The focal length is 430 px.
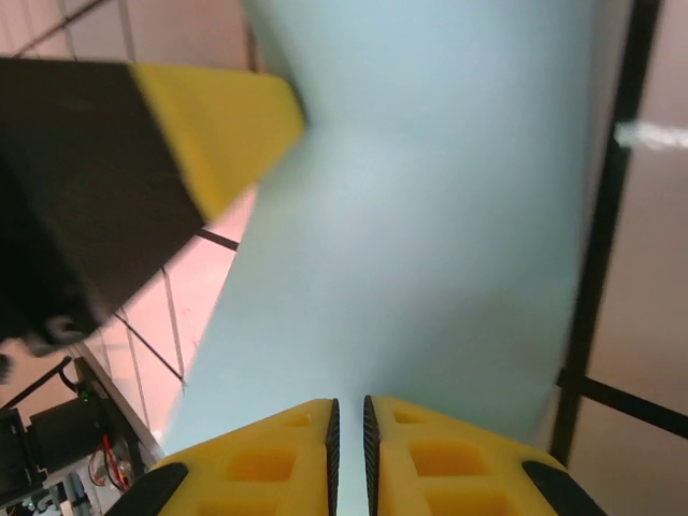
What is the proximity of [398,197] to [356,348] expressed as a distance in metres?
0.05

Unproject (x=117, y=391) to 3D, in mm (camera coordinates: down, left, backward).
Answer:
(128, 224, -417)

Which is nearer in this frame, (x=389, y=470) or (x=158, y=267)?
(x=389, y=470)

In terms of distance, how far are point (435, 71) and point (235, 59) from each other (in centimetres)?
7.6

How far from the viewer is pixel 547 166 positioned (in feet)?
0.24

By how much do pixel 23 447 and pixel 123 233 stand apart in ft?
1.45

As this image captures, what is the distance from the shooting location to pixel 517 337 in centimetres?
8.4

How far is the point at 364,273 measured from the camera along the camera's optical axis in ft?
0.38

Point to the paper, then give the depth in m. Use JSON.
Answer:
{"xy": [430, 215], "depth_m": 0.093}

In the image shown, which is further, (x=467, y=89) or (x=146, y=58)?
(x=146, y=58)

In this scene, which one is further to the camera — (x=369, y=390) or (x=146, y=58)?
(x=146, y=58)

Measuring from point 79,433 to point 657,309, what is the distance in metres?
0.51

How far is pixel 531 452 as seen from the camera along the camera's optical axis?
0.215 feet

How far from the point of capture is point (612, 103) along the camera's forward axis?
63 mm

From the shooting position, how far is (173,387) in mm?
268

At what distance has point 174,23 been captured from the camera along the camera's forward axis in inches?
6.09

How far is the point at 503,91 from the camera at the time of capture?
75 millimetres

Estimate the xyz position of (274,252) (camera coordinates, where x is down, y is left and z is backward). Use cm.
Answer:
(-0.4, 2.3, -14.5)
